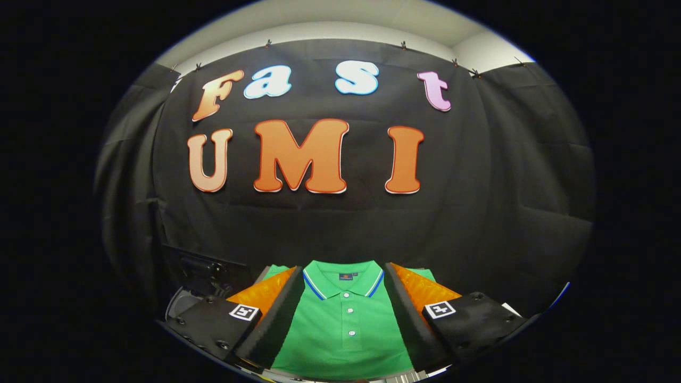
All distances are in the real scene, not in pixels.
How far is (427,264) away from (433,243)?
150 millimetres

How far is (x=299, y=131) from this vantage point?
0.629 m

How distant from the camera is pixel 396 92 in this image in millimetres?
626

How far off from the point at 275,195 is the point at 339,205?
0.268 meters

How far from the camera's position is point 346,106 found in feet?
2.054

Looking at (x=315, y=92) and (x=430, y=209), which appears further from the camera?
(x=430, y=209)

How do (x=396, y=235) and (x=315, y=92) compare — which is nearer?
(x=315, y=92)

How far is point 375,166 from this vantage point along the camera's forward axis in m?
0.681

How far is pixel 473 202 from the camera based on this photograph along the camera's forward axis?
725 millimetres

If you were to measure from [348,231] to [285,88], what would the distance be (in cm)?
78.7

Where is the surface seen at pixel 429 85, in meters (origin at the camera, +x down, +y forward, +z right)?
(-0.633, 0.611, 0.425)

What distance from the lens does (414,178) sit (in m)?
0.702

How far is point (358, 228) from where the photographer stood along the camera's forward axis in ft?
2.363

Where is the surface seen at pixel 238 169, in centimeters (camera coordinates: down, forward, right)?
(-12.2, 62.7, -45.9)

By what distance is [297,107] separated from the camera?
609mm

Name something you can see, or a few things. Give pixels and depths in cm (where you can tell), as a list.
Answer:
- green polo shirt (345,325)
- black cloth wall (341,224): 71.0 cm

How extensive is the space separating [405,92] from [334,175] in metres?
0.563
